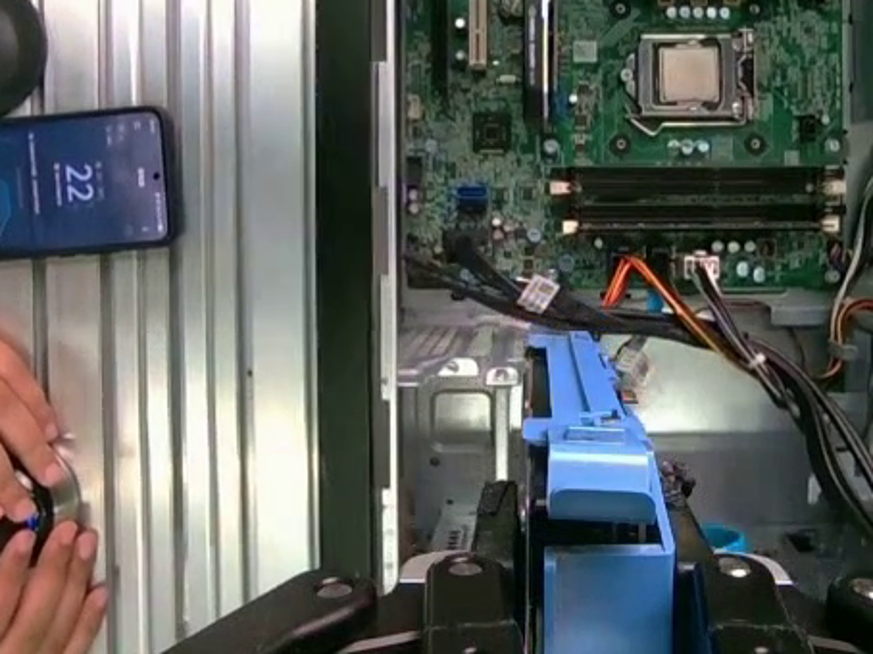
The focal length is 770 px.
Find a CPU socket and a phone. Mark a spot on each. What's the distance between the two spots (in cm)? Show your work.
CPU socket: at (685, 77), depth ≈ 41.7 cm
Phone: at (79, 183), depth ≈ 42.3 cm
Difference across the image ≈ 34.2 cm
Depth difference = 42.3 − 41.7 = 0.6 cm
Straight-line distance = √(difference across the image² + depth difference²) = √(34.2² + 0.6²) = 34.2 cm
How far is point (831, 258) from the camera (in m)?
0.415
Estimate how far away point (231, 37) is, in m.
0.436
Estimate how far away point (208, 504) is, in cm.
43.8
